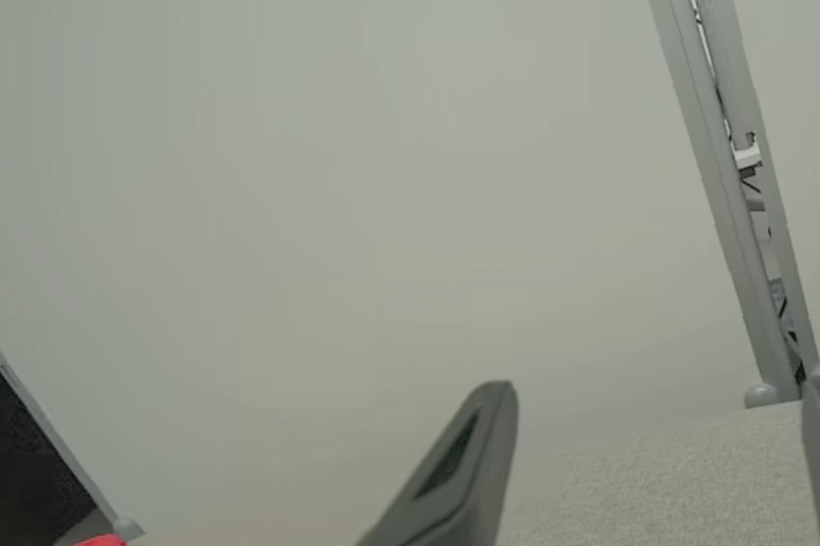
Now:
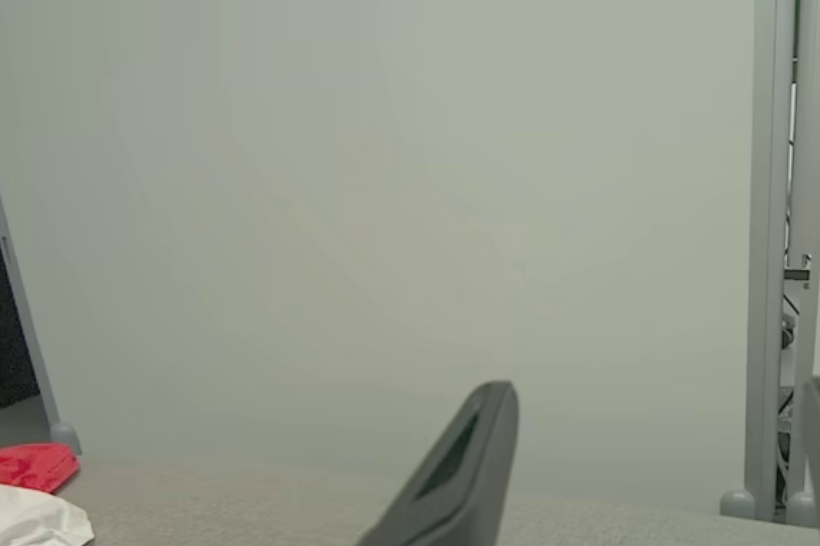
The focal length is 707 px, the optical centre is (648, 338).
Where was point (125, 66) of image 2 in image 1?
[48, 167]
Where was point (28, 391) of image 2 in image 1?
[85, 501]
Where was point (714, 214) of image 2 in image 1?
[648, 123]
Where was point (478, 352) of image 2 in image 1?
[471, 332]
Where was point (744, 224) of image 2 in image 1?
[681, 124]
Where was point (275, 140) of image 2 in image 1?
[209, 190]
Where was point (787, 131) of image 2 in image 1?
[693, 14]
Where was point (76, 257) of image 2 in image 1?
[75, 363]
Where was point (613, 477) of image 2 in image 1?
[637, 410]
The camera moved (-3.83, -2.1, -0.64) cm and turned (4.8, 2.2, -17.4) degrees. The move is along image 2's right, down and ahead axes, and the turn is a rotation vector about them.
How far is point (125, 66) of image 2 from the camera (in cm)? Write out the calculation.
Match in image 1: (48, 167)
Lens distortion: too large to triangulate
Depth by eye ≈ 80.5 cm
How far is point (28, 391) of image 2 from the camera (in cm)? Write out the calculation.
Match in image 1: (85, 501)
Lens distortion: too large to triangulate
Depth by eye ≈ 181.3 cm
